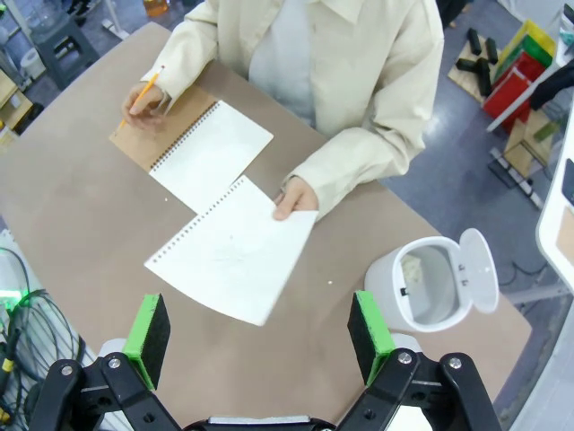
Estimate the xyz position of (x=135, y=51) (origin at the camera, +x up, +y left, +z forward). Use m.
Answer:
(0.421, 0.372, 0.663)

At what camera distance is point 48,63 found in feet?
4.580

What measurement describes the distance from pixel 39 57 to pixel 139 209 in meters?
2.089

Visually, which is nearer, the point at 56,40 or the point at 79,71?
the point at 56,40

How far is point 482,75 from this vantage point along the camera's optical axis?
70.13 inches

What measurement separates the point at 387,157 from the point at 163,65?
447mm

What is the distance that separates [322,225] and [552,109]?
192.7 centimetres

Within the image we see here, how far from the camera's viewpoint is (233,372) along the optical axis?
49.7 cm

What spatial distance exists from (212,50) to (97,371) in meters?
0.684

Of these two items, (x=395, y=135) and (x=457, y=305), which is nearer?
(x=457, y=305)

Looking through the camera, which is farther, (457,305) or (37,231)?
(37,231)

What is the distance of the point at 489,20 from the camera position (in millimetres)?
2110

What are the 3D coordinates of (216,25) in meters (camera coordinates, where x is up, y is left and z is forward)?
(0.437, 0.157, 0.618)

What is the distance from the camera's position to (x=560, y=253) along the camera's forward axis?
60.0cm

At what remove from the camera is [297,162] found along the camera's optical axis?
0.604 m

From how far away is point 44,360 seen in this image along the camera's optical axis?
0.578 meters

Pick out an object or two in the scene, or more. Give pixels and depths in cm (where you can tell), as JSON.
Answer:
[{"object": "notebook", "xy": [199, 148], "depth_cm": 59.7}, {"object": "paper", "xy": [235, 250]}]

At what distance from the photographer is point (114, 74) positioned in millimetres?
639
